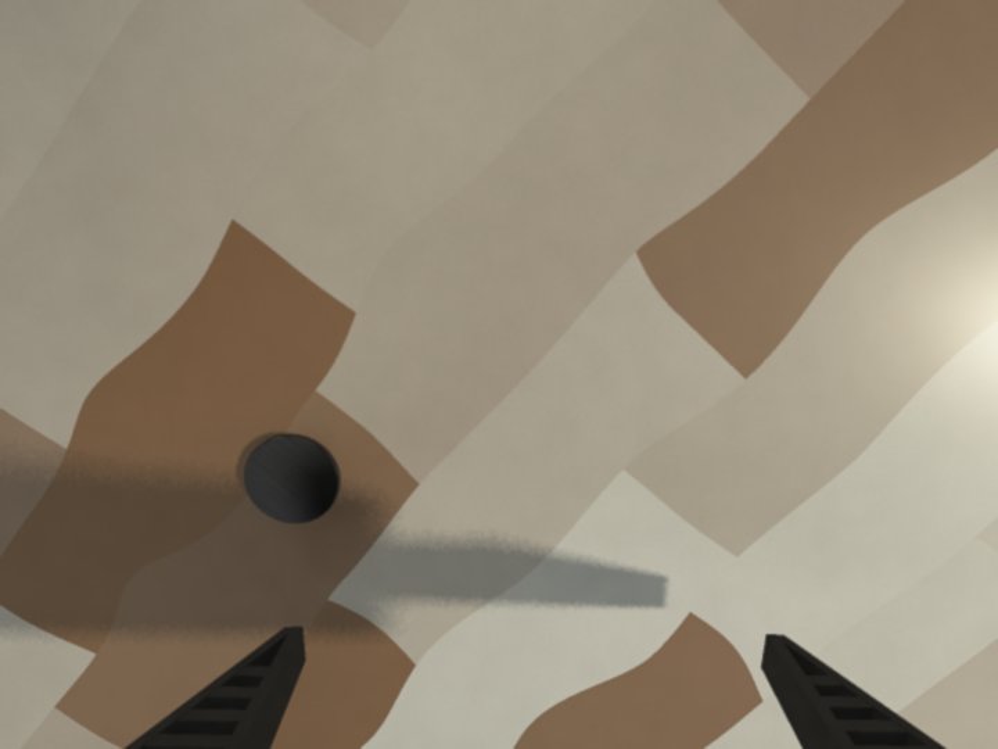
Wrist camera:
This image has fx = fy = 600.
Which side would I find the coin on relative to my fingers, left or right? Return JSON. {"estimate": "left"}
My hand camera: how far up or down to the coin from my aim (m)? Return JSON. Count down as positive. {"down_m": -0.030}
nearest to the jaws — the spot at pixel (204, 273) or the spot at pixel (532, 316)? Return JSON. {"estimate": "spot at pixel (532, 316)"}
